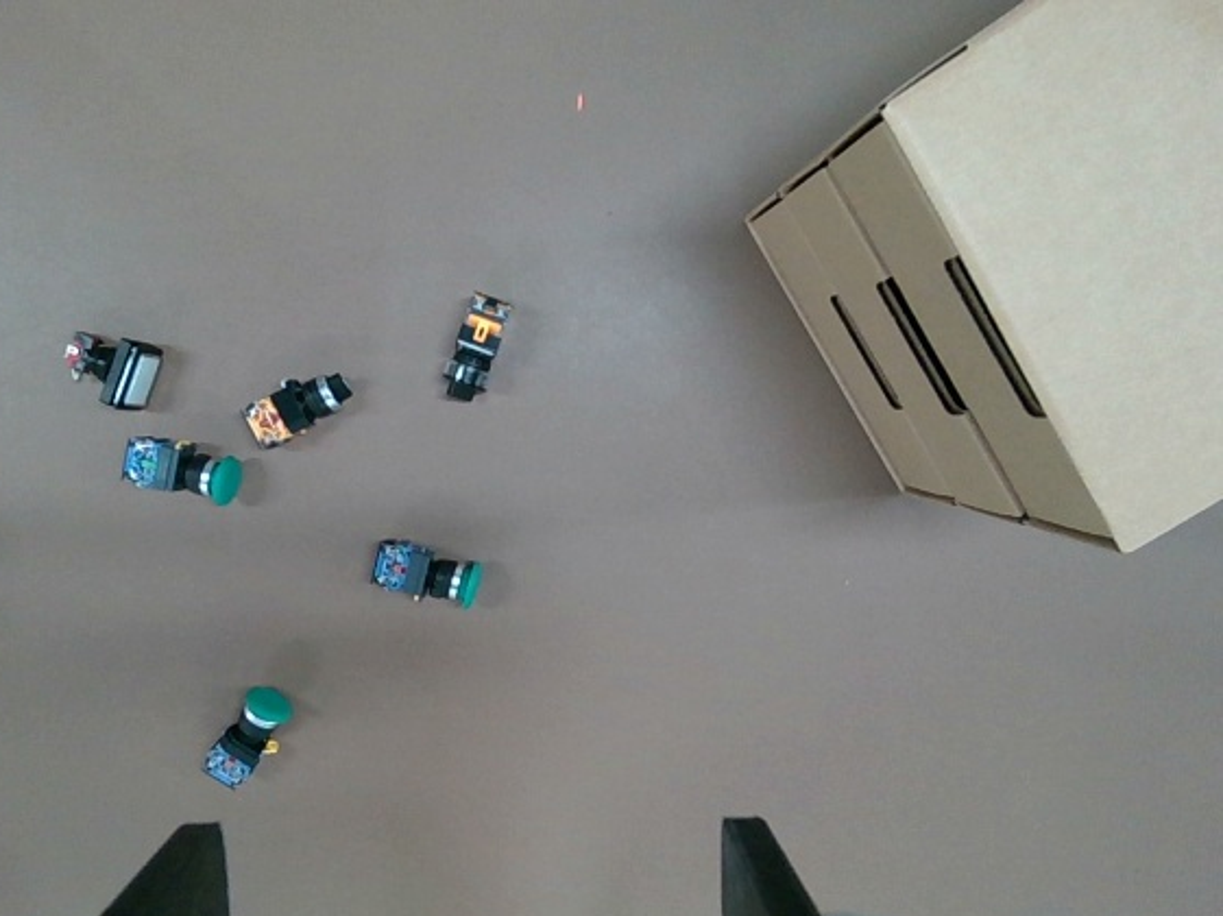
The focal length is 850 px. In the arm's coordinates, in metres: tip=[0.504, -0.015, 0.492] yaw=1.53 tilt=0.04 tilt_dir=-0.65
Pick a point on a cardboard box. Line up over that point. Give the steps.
Cardboard box: pixel (997, 260)
Going straight down, the gripper lands at: (524, 510)
Gap right in the image ≈ 0.223 m
Gap up in the image ≈ 0.145 m
Image right, in the arm's axes = (cos(yaw), sin(yaw)) = (cos(1.53), sin(1.53)) = (0.041, 0.999)
Image up, in the arm's axes = (-sin(yaw), cos(yaw)) = (-0.999, 0.041)
Move = gap right · image right + gap up · image up = 0.223 · (0.041, 0.999) + 0.145 · (-0.999, 0.041) = (-0.136, 0.229) m
Goal = tip + move = (0.504, -0.015) + (-0.136, 0.229) = (0.368, 0.214) m
Distance to move = √((-0.136)² + 0.229²) = 0.266 m
Lined up before moving (within 0.02 m)? 0.266 ≥ 0.02, so no
